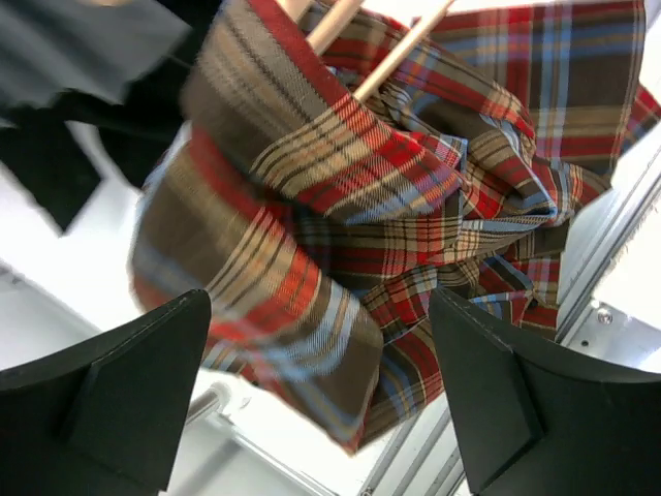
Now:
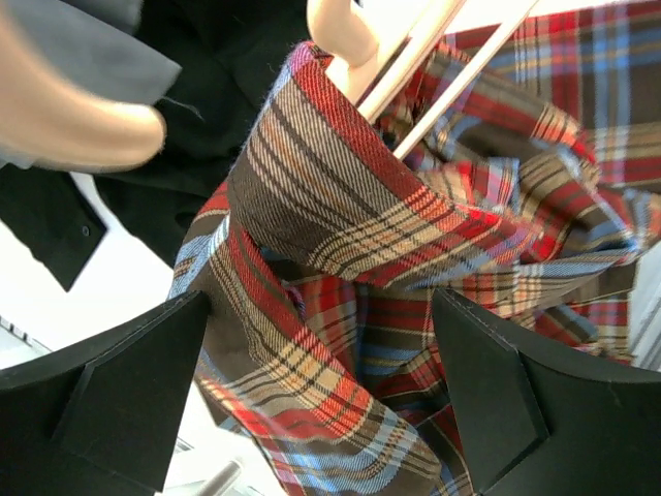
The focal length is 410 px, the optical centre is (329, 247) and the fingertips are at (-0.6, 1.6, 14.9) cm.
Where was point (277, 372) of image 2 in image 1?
[239, 262]
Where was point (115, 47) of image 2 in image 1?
[134, 4]
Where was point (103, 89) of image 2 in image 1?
[122, 44]
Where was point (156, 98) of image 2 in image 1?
[163, 54]
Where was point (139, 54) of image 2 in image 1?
[156, 12]
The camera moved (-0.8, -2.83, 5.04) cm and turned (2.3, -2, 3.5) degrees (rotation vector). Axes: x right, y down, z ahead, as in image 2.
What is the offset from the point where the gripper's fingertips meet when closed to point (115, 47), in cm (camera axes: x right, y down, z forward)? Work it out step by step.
In image 1: (134, 4)
Lens distortion: small
Without the rotation = (134, 4) rotated by (-2.3, 2, -3.5) degrees = (142, 41)
Disparity in x = 142 − 115 = 27 px
Pixels from centre = 142 − 329 = -187 px
Depth = (focal length × move right − pixels from centre × move ahead) / disparity = (410 × (-0.8) − (-187) × 5.04) / 27 = (-328 − (-942.48)) / 27 = 614.48 / 27 = 22.8 cm
Right of the camera = (x − centre x) × depth / focal length = (115 − 329) × 22.8 / 410 = -11.9 cm
Down from the camera = (y − centre y) × depth / focal length = (47 − 247) × 22.8 / 410 = -11.1 cm
Offset = (right, down, depth) − fingertips = (-11.9, -11.1, 22.8) − (-0.6, 1.6, 14.9) = (-11.3, -12.7, 7.9) cm
Between the fingers? no
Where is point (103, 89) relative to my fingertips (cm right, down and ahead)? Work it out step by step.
In image 1: (122, 44)
Lens distortion: small
Without the rotation = (122, 44) rotated by (-2.3, 2, -3.5) degrees = (132, 79)
Disparity in x = 132 − 103 = 29 px
Pixels from centre = 132 − 329 = -197 px
Depth = (focal length × move right − pixels from centre × move ahead) / disparity = (410 × (-0.8) − (-197) × 5.04) / 29 = (-328 − (-992.88)) / 29 = 664.88 / 29 = 22.9 cm
Right of the camera = (x − centre x) × depth / focal length = (103 − 329) × 22.9 / 410 = -12.6 cm
Down from the camera = (y − centre y) × depth / focal length = (89 − 247) × 22.9 / 410 = -8.8 cm
Offset = (right, down, depth) − fingertips = (-12.6, -8.8, 22.9) − (-0.6, 1.6, 14.9) = (-12.0, -10.4, 8.0) cm
Between the fingers? no
